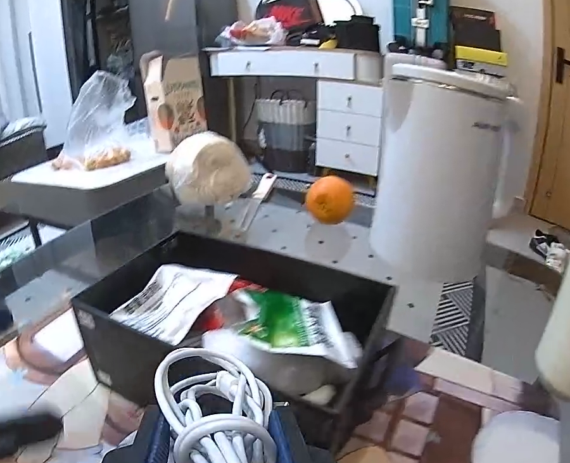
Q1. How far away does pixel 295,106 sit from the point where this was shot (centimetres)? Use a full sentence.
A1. Looking through the camera, pixel 295,106 is about 210.4 centimetres away.

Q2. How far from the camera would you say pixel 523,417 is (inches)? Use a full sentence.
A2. The range from the camera to pixel 523,417 is 9.2 inches.

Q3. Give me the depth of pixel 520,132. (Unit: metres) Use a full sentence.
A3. The distance from the camera to pixel 520,132 is 0.416 metres.

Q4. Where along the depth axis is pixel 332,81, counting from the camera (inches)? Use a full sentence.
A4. Along the camera's viewing axis, pixel 332,81 is 75.7 inches out.

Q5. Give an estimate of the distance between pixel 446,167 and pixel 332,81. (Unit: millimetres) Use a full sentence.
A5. The direct distance between pixel 446,167 and pixel 332,81 works out to 1713 millimetres.

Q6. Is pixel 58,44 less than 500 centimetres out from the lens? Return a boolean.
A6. True

